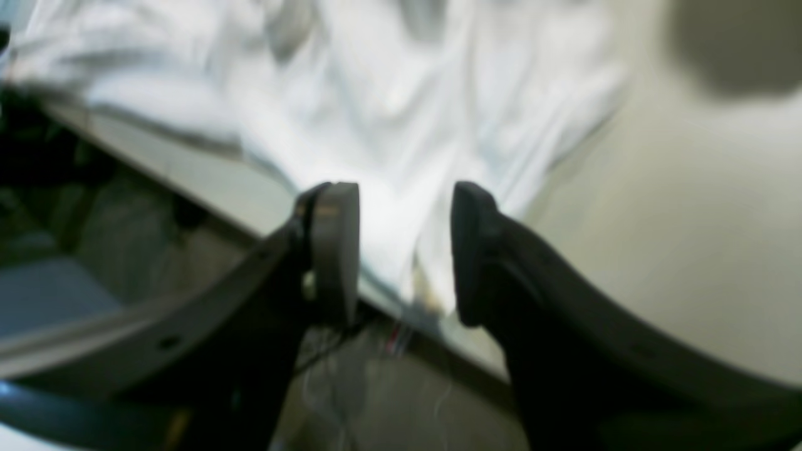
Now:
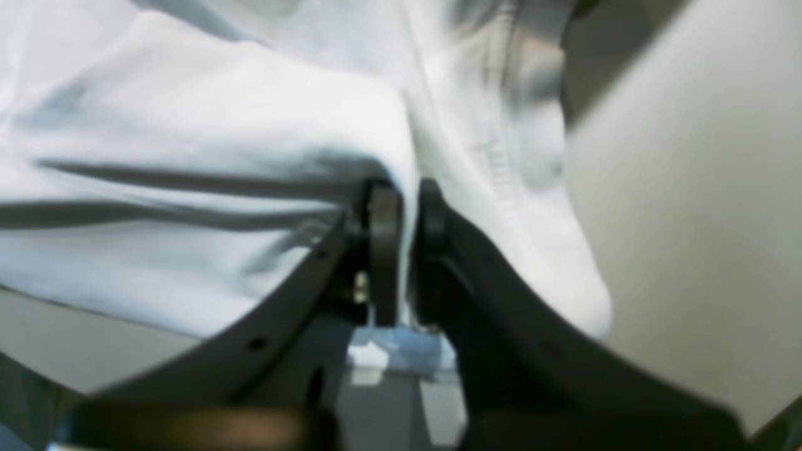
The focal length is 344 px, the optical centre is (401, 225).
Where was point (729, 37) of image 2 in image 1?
out of view
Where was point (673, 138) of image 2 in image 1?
out of view
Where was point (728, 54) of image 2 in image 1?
out of view
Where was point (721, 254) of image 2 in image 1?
out of view
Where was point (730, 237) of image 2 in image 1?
out of view
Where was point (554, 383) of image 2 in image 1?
on the gripper
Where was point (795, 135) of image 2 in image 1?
out of view
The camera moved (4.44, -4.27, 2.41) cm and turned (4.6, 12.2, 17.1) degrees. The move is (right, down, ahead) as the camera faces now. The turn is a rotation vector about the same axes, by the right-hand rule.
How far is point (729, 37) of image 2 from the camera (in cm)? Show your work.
Same point in image 1: out of view, so can't triangulate
Depth ~ 14.1 cm
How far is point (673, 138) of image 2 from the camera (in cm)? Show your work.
Same point in image 1: out of view, so can't triangulate
Depth ~ 14.9 cm
